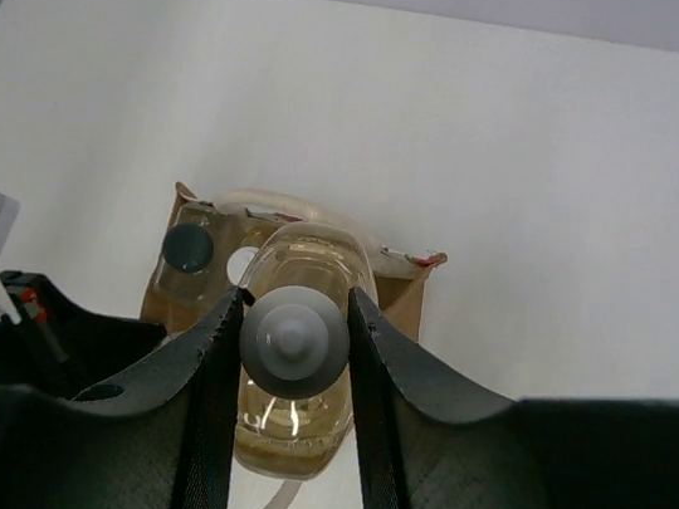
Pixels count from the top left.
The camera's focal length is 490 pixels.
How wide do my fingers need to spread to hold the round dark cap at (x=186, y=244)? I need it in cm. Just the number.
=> 3.7
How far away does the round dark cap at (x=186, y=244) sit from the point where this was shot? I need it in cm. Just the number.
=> 35.3
